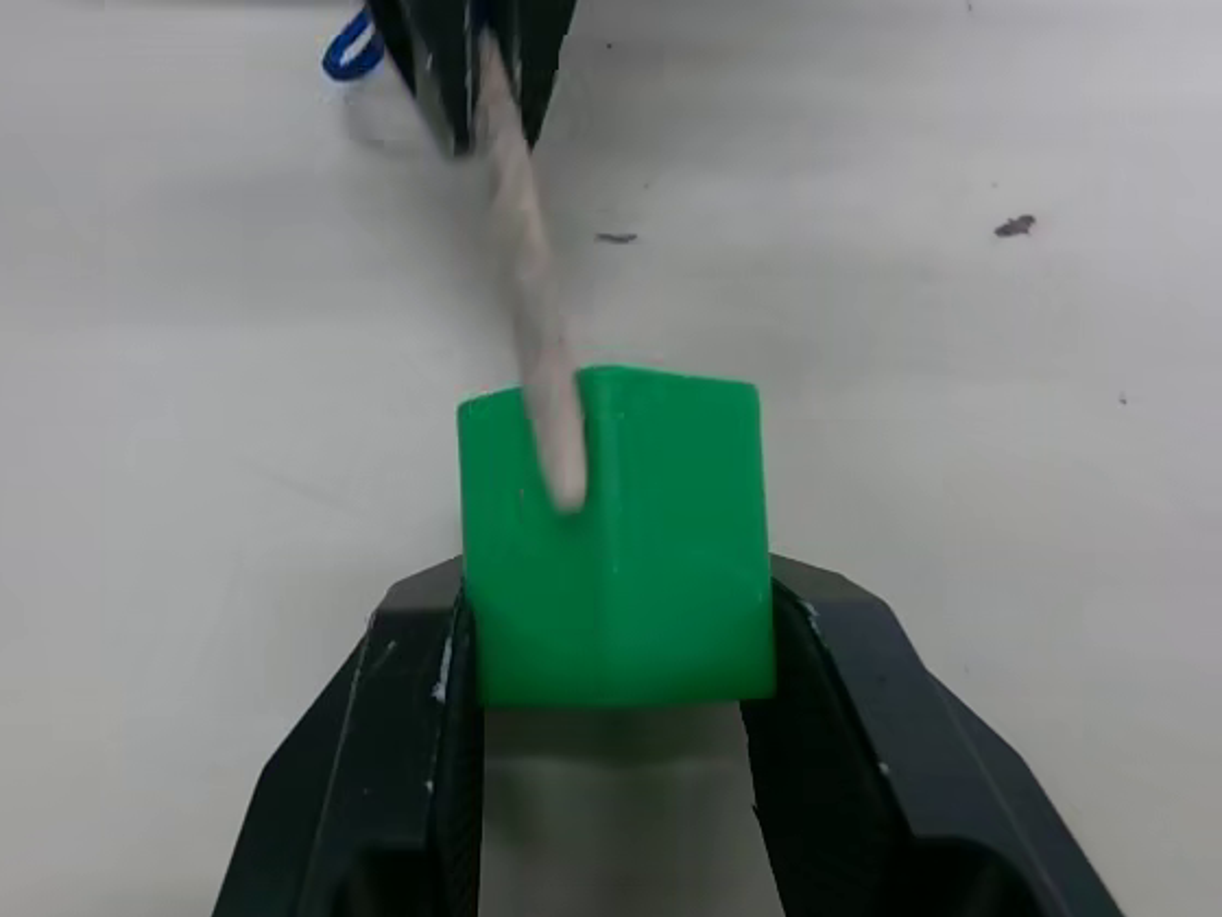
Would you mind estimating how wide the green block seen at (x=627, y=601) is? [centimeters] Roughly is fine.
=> 3 cm
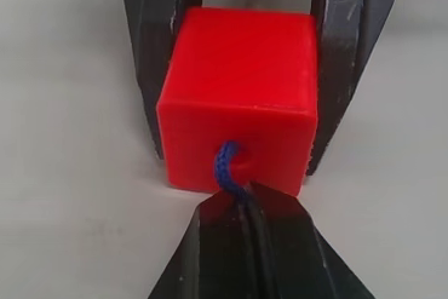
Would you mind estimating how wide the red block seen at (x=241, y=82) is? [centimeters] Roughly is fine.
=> 3 cm
